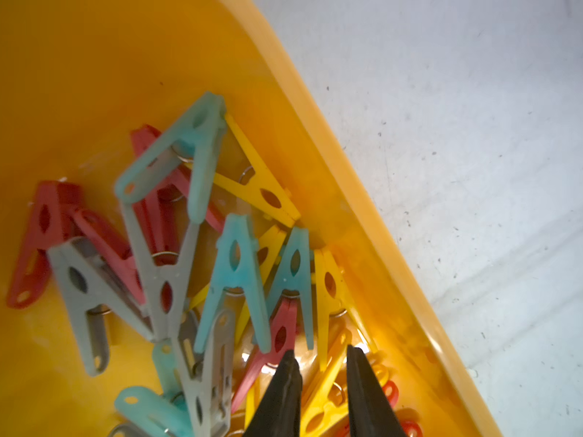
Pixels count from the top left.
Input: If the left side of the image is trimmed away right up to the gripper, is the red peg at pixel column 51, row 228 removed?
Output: yes
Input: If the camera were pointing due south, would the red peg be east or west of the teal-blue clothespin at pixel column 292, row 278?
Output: east
